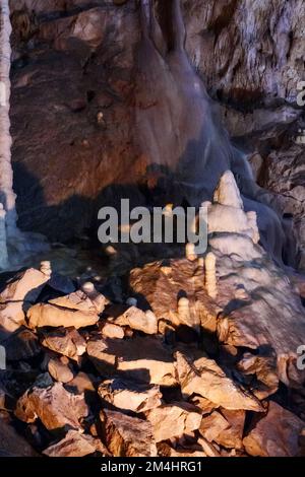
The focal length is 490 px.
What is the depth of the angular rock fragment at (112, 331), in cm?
505.5
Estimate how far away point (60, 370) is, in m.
4.469
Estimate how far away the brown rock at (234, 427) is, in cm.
422.7
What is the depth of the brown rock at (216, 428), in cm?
425.8
